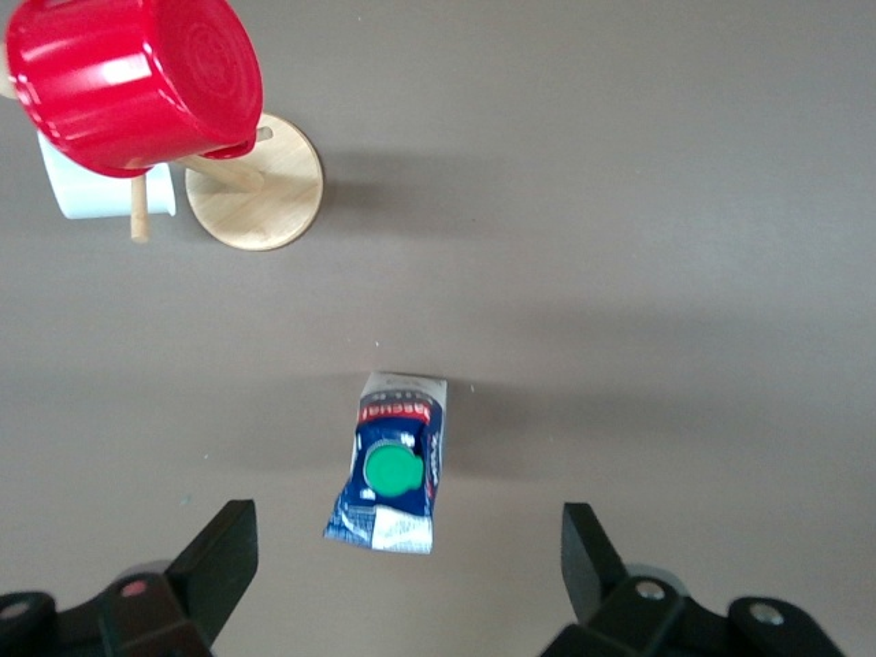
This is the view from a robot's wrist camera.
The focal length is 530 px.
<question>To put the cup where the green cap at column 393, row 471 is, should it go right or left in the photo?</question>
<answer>right</answer>
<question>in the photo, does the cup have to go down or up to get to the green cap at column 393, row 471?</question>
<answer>down</answer>
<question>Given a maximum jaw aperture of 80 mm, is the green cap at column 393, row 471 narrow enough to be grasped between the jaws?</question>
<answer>yep</answer>
